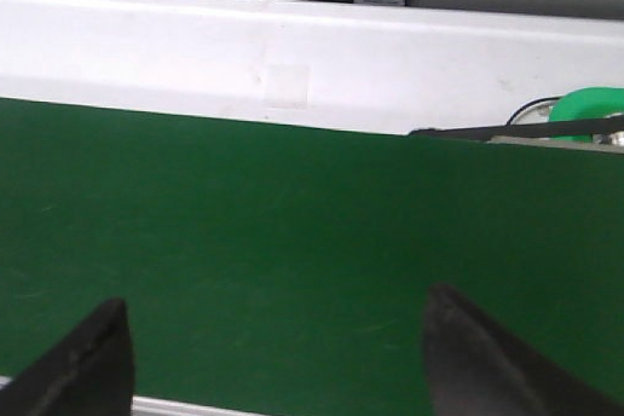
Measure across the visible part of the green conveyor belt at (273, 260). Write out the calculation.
Physical span ≈ 14.3 cm
Edges: (260, 412), (286, 126)
Span in the image = √((286 - 260)² + (412 - 126)²) = 287 px
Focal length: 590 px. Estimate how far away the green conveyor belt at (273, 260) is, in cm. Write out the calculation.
Depth = focal length × physical span / span in the image = 590 × 14.3 / 287 = 29.4 cm
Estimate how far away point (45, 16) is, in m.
0.473
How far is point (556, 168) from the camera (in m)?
0.297
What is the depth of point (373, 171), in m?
0.300
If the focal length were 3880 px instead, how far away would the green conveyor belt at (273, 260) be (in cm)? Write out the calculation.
Depth = focal length × physical span / span in the image = 3880 × 14.3 / 287 = 193.3 cm
